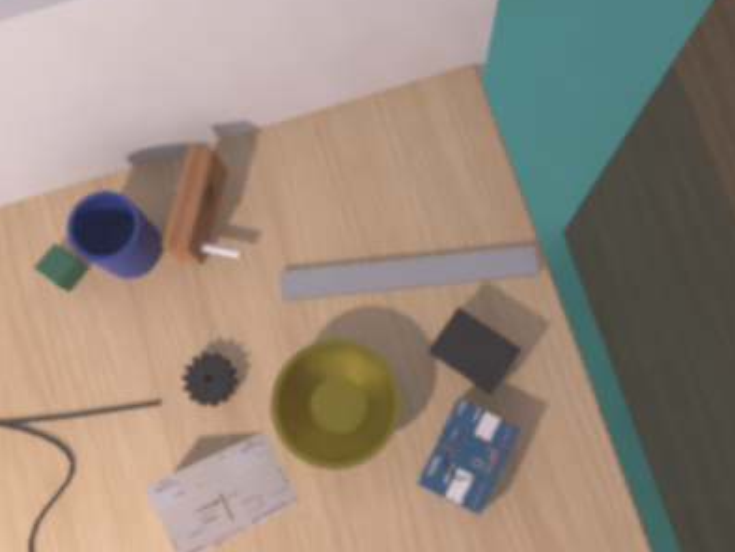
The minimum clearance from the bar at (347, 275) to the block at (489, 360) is 0.9 inches.
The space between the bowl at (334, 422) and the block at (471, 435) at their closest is 1.3 inches.
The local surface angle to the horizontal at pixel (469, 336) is 0 deg.
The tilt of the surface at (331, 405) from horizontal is 0 deg.
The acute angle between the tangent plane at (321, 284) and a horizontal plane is 1 deg.
